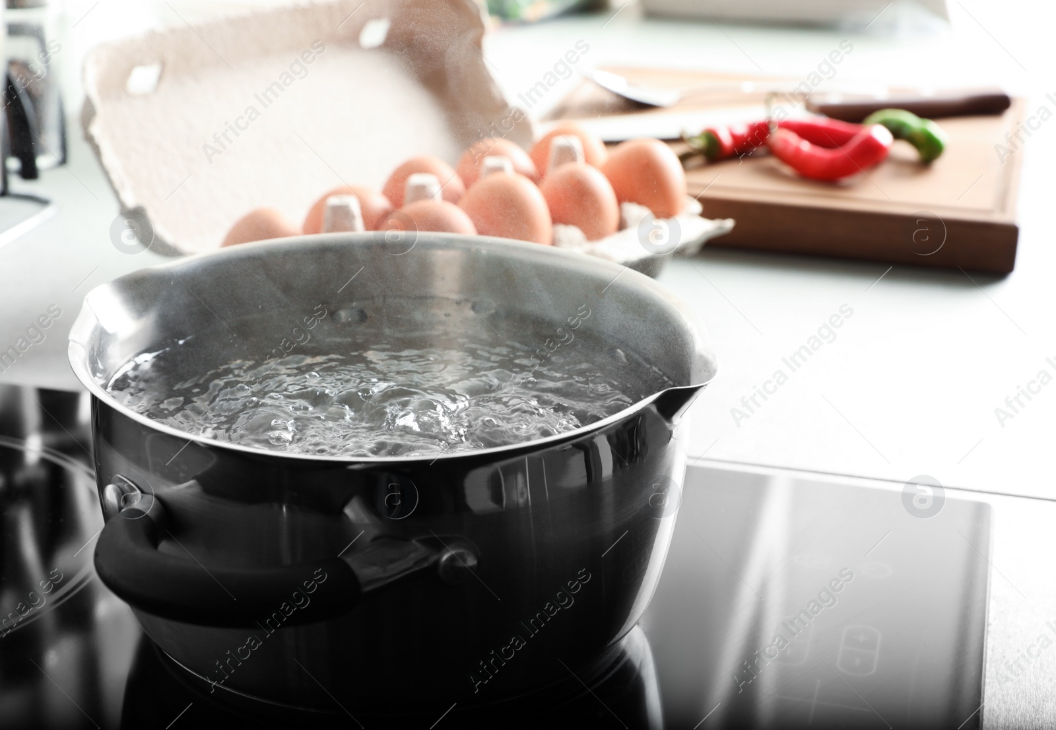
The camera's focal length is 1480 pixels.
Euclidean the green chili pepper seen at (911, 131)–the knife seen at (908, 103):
7 cm
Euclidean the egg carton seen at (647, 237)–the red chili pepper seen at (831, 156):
20 cm
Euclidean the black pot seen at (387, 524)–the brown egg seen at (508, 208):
22 cm
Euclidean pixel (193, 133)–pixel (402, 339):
23 cm
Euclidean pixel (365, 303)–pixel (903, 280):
36 cm
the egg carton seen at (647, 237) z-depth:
72 cm
